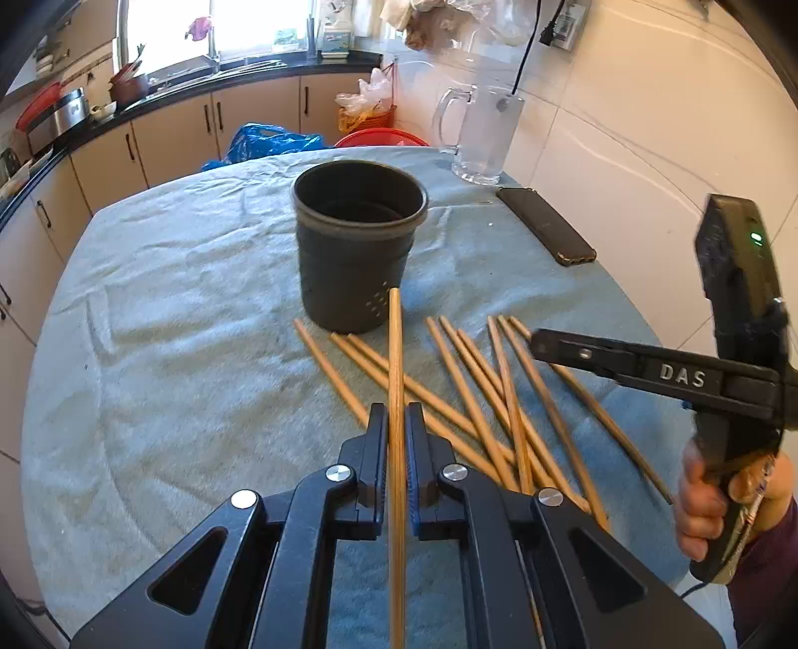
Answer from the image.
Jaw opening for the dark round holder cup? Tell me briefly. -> The dark round holder cup: about 69 millimeters.
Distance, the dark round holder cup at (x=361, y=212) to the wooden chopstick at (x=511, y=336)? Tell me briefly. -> Straight line: 156 millimeters.
